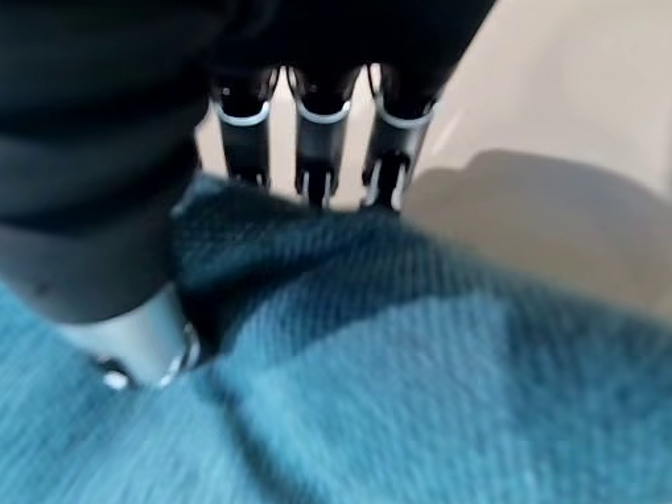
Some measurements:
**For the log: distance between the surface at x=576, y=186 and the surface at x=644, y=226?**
32 mm

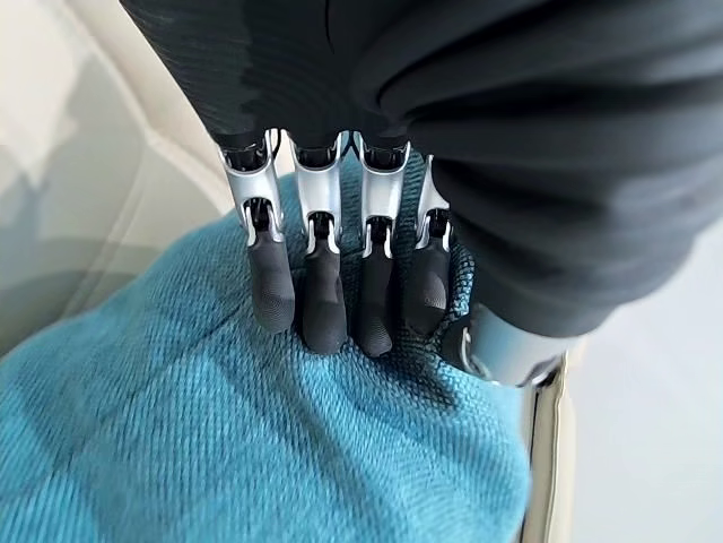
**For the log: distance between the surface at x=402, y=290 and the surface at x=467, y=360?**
36 mm

